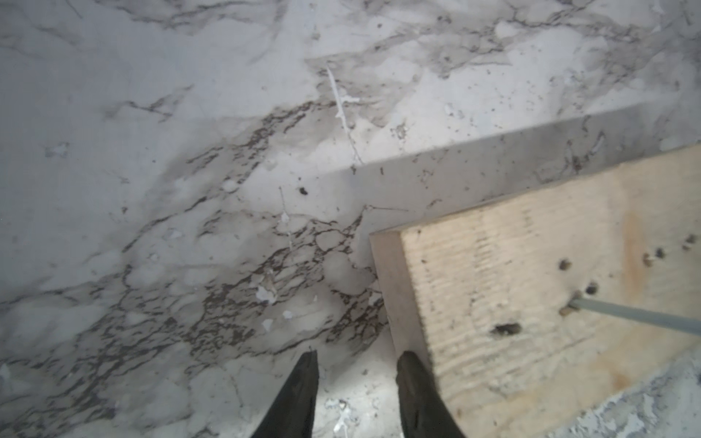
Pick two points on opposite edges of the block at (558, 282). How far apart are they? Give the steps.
Actual size ≈ 8.2 cm
Edge pixels: (532, 191), (593, 405)
Apparent size = √((593 - 532)² + (405 - 191)²) = 223 px
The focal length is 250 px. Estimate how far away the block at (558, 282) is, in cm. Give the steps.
Distance = focal length · actual size / apparent size = 250 · 8.2 / 223 = 9.2 cm
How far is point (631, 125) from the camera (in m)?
0.158
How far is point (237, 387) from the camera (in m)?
0.103
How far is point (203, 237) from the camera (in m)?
0.104
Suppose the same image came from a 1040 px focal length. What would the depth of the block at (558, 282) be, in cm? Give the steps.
Distance = focal length · actual size / apparent size = 1040 · 8.2 / 223 = 38.2 cm
